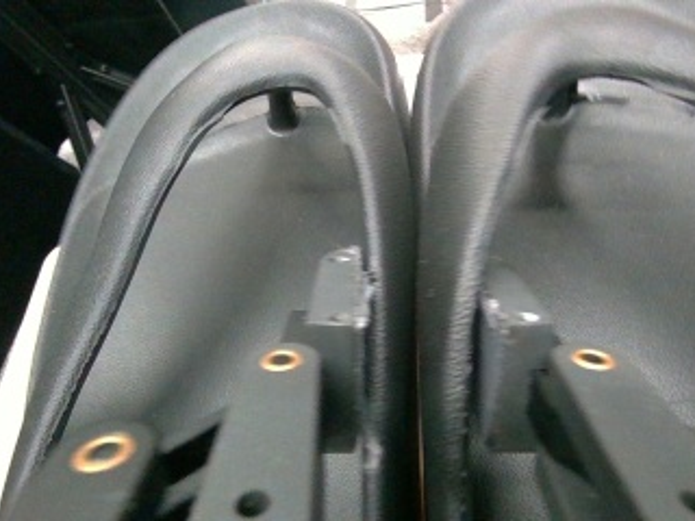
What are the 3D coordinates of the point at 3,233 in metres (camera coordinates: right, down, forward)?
(-0.810, -0.064, 1.145)

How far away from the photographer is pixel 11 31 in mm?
1119

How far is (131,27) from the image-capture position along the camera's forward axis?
1.158 metres

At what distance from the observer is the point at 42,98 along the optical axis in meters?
1.261

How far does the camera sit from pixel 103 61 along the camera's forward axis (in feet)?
4.220

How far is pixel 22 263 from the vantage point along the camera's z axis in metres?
1.187

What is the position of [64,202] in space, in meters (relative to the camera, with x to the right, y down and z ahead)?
(-0.760, -0.155, 1.299)

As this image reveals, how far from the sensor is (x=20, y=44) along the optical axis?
115.0 cm

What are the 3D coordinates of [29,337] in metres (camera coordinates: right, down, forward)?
(-0.274, 0.067, 0.418)

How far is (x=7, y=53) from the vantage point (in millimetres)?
1165

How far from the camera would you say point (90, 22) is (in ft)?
3.808

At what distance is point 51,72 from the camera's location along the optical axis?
1226 millimetres
